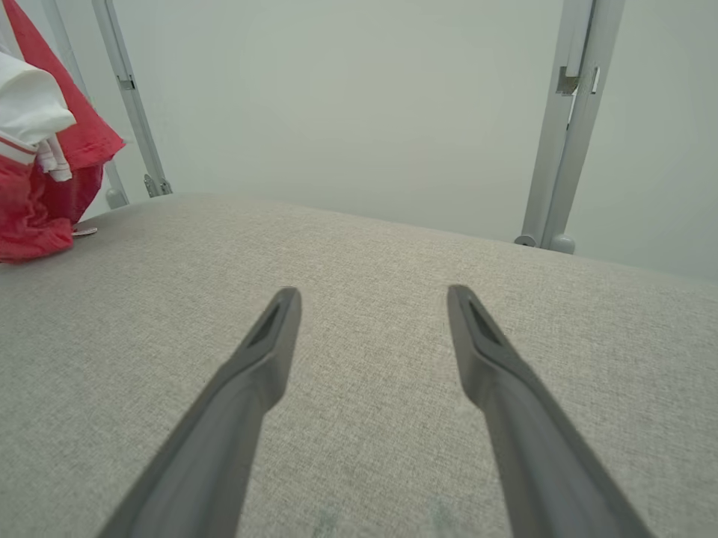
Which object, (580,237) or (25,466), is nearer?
(25,466)

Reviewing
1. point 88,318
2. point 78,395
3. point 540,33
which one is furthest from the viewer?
point 540,33

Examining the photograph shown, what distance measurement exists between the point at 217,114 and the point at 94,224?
1.668 ft

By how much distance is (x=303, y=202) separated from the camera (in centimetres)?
86.8

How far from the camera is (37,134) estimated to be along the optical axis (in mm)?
311

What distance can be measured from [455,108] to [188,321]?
0.539 m

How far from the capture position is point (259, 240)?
382 mm

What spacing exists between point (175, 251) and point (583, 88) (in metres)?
0.584

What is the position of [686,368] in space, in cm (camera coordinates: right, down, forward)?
(19.1, 5.8, 20.9)

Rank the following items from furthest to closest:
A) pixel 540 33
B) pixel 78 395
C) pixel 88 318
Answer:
pixel 540 33
pixel 88 318
pixel 78 395

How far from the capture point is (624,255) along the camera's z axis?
1.993 ft

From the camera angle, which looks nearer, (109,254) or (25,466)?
(25,466)

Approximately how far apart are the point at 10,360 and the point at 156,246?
162mm

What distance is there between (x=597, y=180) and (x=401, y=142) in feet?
1.088

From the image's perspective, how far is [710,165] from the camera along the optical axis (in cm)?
49.4

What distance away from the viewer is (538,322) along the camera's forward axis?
0.249m

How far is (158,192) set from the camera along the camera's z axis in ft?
3.592

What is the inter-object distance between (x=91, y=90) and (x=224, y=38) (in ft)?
1.309

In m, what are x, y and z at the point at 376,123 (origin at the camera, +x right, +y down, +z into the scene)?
(0.034, -0.272, 0.688)

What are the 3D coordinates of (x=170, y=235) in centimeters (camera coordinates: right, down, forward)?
(-20.7, -3.8, 40.7)

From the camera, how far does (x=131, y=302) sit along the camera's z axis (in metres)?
0.296

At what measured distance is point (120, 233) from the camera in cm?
42.2

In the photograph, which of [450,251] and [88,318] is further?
[450,251]
